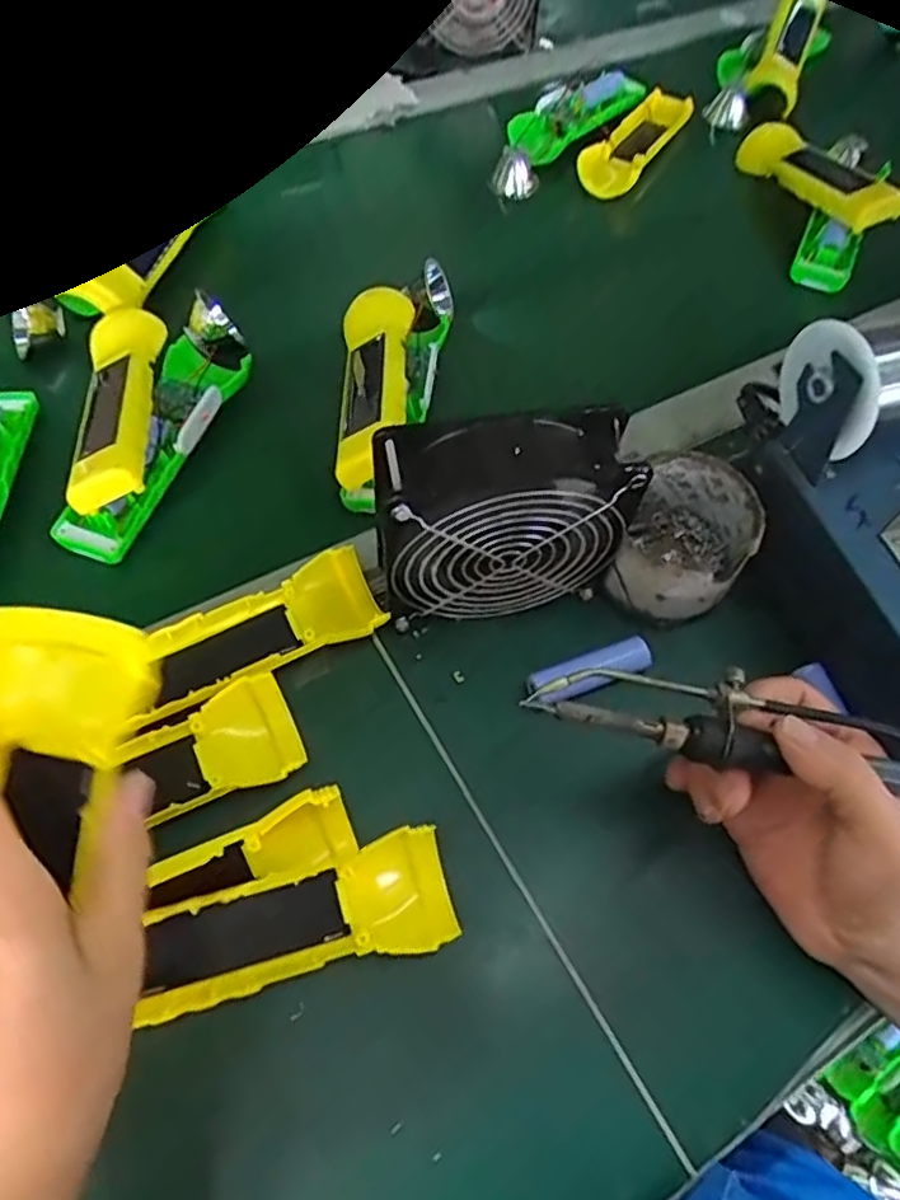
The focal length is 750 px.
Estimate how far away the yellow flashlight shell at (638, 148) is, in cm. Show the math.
Opposite edges: (590, 196), (691, 96)
Real size ≈ 12.3 cm
Size in pixels = √((691 − 590)² + (196 − 96)²) = 142 px
Depth = focal length × real size / size in pixels = 750 × 12.3 / 142 = 65.0 cm
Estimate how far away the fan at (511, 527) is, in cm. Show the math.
Opposite edges: (374, 477), (651, 477)
Real size ≈ 13.8 cm
Size in pixels = 651 − 374 = 277 px
Depth = focal length × real size / size in pixels = 750 × 13.8 / 277 = 37.4 cm
